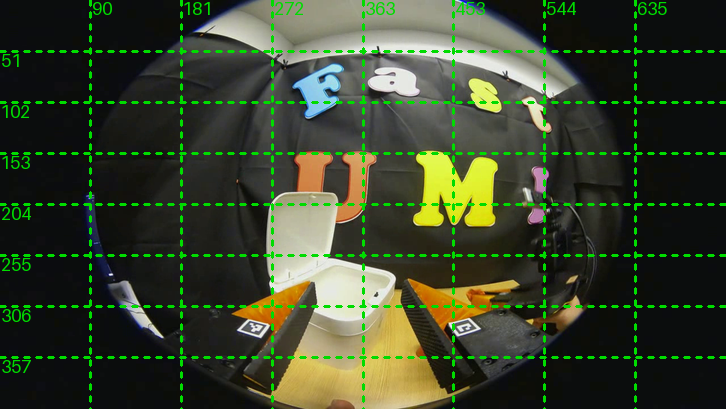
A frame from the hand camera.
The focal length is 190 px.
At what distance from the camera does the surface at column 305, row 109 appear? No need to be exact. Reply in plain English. It's about 66 centimetres away.
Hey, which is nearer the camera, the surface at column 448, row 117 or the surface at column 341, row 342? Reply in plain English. The surface at column 341, row 342, by the look of it.
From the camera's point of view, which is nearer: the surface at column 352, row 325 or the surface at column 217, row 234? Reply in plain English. That's the surface at column 352, row 325.
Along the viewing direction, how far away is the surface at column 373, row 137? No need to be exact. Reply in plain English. The camera is 65 centimetres from the surface at column 373, row 137.
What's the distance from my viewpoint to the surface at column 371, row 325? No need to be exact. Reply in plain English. Depth: 25 centimetres.
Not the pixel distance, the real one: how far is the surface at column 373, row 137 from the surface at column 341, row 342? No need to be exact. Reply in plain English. Around 72 centimetres.
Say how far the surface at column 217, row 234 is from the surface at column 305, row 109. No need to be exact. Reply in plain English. Straight line: 72 centimetres.
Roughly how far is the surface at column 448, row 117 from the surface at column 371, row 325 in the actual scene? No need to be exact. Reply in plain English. That's roughly 82 centimetres.
